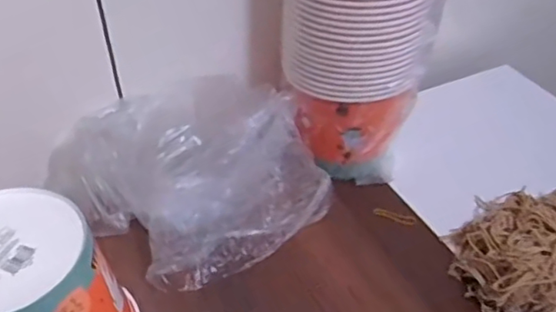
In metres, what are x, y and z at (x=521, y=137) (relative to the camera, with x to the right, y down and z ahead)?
(0.402, -0.028, 0.985)

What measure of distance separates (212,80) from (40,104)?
0.227m

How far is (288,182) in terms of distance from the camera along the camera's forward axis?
70.3 cm

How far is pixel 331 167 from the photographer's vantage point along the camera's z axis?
0.815m

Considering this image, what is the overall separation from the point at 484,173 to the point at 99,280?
0.814 m

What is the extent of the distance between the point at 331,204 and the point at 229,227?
14.4cm

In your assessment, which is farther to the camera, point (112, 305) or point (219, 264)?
point (219, 264)

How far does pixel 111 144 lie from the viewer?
0.670 metres

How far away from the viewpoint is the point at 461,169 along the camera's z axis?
1.100 meters

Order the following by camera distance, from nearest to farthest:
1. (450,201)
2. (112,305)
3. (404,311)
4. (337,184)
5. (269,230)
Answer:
(112,305) < (404,311) < (269,230) < (337,184) < (450,201)

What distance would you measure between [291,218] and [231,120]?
0.455 feet

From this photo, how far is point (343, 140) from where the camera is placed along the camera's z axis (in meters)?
0.764

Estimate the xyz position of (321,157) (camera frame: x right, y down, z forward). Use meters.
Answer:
(0.059, 0.005, 0.799)

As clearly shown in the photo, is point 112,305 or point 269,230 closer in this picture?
point 112,305

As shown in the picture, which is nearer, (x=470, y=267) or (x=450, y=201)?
(x=470, y=267)

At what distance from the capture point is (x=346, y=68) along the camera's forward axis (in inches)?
27.24

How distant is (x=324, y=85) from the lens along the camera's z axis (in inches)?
28.10

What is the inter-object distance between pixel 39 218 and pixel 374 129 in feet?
1.453

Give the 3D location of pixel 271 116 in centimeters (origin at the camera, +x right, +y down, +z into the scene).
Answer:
(-0.8, -4.6, 71.6)

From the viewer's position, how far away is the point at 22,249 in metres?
0.428

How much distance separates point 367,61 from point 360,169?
6.80 inches

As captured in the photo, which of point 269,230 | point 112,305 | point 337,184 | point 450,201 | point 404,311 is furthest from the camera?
point 450,201

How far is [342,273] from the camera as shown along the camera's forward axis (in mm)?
667
